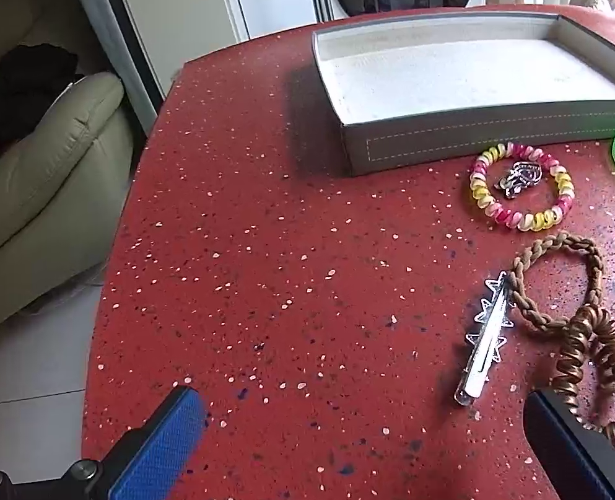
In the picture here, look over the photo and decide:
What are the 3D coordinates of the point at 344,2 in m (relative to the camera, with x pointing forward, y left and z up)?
(1.084, -0.091, 0.830)

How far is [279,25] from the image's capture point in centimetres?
116.3

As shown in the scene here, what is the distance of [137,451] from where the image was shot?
2.98 inches

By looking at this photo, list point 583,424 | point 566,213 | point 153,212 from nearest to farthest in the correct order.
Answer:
point 583,424
point 566,213
point 153,212

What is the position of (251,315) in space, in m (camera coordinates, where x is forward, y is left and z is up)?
(0.183, 0.027, -0.031)

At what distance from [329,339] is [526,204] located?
12.9 cm

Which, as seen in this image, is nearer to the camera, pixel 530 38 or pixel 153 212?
pixel 153 212

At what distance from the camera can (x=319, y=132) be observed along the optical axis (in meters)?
0.273

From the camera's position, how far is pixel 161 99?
1.010m

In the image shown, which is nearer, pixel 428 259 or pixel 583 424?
pixel 583 424

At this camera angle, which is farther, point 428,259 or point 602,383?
point 428,259

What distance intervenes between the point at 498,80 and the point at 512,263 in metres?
0.205

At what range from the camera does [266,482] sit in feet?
0.426

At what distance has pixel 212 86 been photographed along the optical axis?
1.303 ft

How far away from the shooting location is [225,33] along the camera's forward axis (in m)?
0.890

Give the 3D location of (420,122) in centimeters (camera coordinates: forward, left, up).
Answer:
(20.0, -6.2, 7.3)

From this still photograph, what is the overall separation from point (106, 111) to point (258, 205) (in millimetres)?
831

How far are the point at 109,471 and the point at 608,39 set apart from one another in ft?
2.017

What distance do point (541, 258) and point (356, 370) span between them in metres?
0.105

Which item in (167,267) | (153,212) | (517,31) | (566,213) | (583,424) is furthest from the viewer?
(517,31)

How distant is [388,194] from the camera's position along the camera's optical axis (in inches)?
8.35

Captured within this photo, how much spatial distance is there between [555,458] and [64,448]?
1.075 meters

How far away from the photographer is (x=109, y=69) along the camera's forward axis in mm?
973
